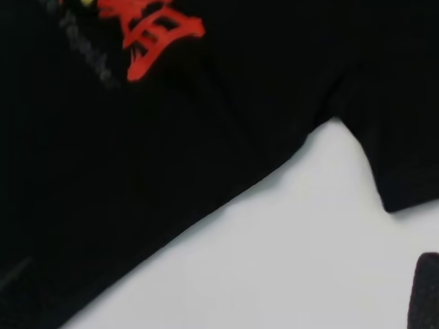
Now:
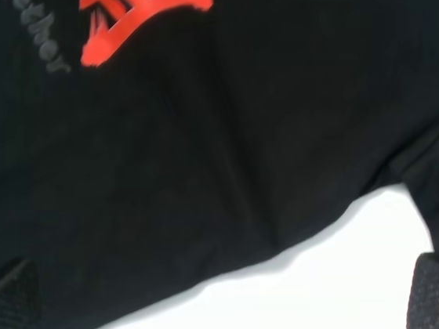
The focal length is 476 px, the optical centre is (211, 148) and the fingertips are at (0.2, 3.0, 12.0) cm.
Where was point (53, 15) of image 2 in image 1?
[106, 54]
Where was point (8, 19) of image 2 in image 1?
[75, 62]
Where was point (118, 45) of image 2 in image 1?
[150, 65]
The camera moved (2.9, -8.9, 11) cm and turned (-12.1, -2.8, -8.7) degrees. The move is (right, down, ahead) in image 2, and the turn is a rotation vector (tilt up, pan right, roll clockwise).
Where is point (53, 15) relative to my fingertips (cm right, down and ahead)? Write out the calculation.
In image 1: (106, 54)
Lens distortion: small
With the camera's turn undone = (106, 54) rotated by (12.1, 2.8, 8.7) degrees = (148, -69)
Parallax in x = 148 - 53 = 95 px
Pixels from centre = 148 - 211 = -63 px
Depth = (focal length × move right - pixels from centre × move ahead) / parallax = (476 × 2.9 - (-63) × 11) / 95 = (1380.4 - (-693)) / 95 = 2073.4 / 95 = 21.8 cm
Right of the camera = (x - centre x) × depth / focal length = (53 - 211) × 21.8 / 476 = -7.2 cm
Down from the camera = (y - centre y) × depth / focal length = (15 - 148) × 21.8 / 476 = -6.1 cm
From the fingertips = (right, down, depth) - fingertips = (-7.2, -6.1, 21.8) - (0.2, 3.0, 12.0) = (-7.4, -9.1, 9.8) cm
Between the fingers? no
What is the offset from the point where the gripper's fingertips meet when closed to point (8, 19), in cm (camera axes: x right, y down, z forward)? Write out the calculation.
In image 1: (75, 62)
Lens distortion: small
With the camera's turn undone = (75, 62) rotated by (12.1, 2.8, 8.7) degrees = (115, -65)
Parallax in x = 115 - 8 = 107 px
Pixels from centre = 115 - 211 = -96 px
Depth = (focal length × move right - pixels from centre × move ahead) / parallax = (476 × 2.9 - (-96) × 11) / 107 = (1380.4 - (-1056)) / 107 = 2436.4 / 107 = 22.8 cm
Right of the camera = (x - centre x) × depth / focal length = (8 - 211) × 22.8 / 476 = -9.7 cm
Down from the camera = (y - centre y) × depth / focal length = (19 - 148) × 22.8 / 476 = -6.2 cm
From the fingertips = (right, down, depth) - fingertips = (-9.7, -6.2, 22.8) - (0.2, 3.0, 12.0) = (-9.9, -9.2, 10.8) cm
Between the fingers? no
